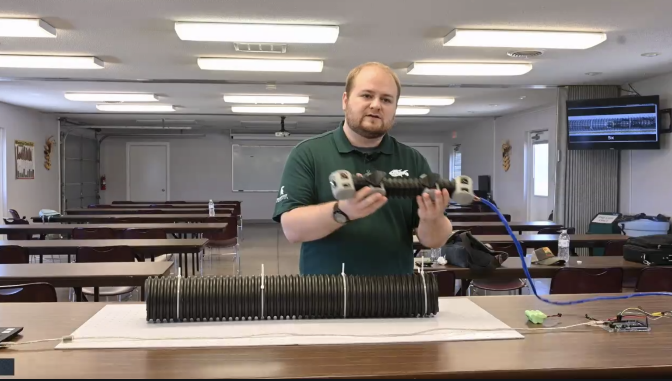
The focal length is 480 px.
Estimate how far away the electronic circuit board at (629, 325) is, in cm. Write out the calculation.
Opposite edges: (602, 326), (648, 325)
Actual size ≈ 13.0 cm
Size in the image = √((648 - 602)² + (326 - 325)²) = 46 px
Distance = focal length · actual size / size in the image = 480 · 13.0 / 46 = 135.7 cm
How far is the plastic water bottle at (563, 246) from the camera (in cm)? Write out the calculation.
Opposite edges: (566, 229), (565, 263)
Actual size ≈ 27.0 cm
Size in the image = √((566 - 565)² + (263 - 229)²) = 34 px
Distance = focal length · actual size / size in the image = 480 · 27.0 / 34 = 381.2 cm
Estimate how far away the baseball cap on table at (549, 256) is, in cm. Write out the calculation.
Opposite edges: (531, 257), (565, 261)
Actual size ≈ 25.1 cm
Size in the image = √((565 - 531)² + (261 - 257)²) = 34 px
Distance = focal length · actual size / size in the image = 480 · 25.1 / 34 = 354.4 cm
